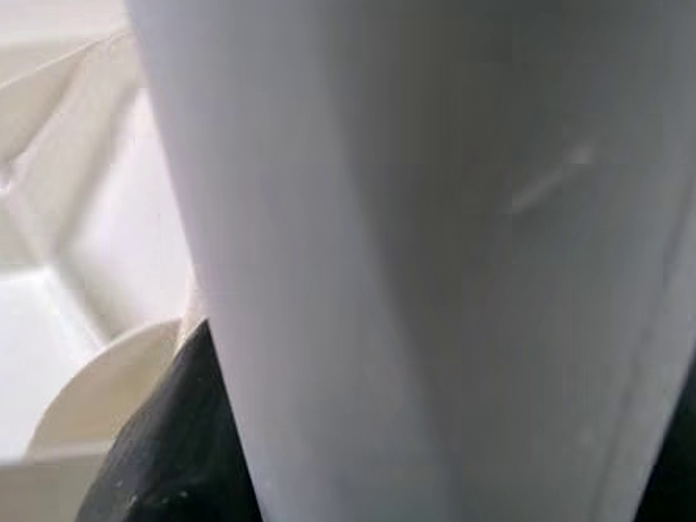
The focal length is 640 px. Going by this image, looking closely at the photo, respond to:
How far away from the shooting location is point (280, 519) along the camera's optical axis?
6.2 centimetres

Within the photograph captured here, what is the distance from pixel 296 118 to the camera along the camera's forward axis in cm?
5.0

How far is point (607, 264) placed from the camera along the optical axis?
0.054m

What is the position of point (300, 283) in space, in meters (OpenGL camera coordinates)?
(-0.004, -0.002, -0.058)

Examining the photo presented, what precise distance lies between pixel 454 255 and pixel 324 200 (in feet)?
0.039

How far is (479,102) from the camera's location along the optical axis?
0.047 m

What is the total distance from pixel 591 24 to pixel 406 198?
0.019 meters

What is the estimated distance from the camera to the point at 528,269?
0.175 feet

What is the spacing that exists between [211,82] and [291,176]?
1.0cm

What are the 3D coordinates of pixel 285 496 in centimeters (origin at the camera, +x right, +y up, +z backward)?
(-0.6, -2.2, -6.0)

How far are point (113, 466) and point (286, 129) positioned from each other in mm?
36

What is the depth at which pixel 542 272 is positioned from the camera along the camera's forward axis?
0.054m

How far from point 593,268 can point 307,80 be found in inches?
1.13

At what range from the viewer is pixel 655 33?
0.150ft

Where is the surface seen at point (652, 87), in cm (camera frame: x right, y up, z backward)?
(2.4, 1.3, -4.8)

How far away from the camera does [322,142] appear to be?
5.0 centimetres

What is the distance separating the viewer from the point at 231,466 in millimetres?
59
